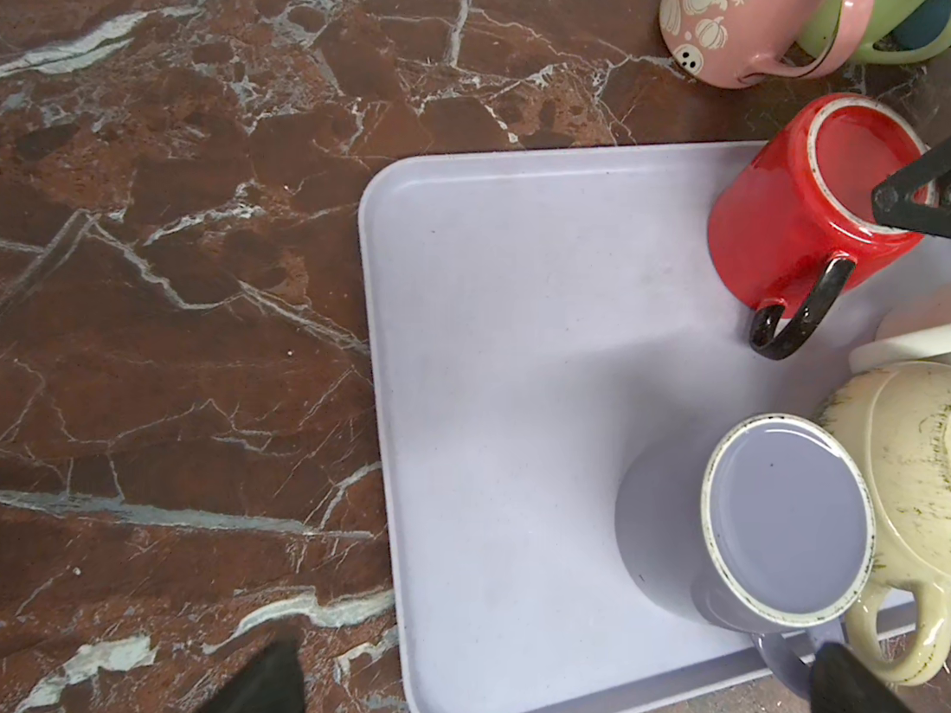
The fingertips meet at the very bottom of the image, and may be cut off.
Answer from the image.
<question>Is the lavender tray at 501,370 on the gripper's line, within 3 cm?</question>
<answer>no</answer>
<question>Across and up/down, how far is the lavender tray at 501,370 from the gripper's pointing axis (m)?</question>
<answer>left by 0.029 m, down by 0.058 m</answer>
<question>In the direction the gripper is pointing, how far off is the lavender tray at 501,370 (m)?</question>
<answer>0.204 m</answer>
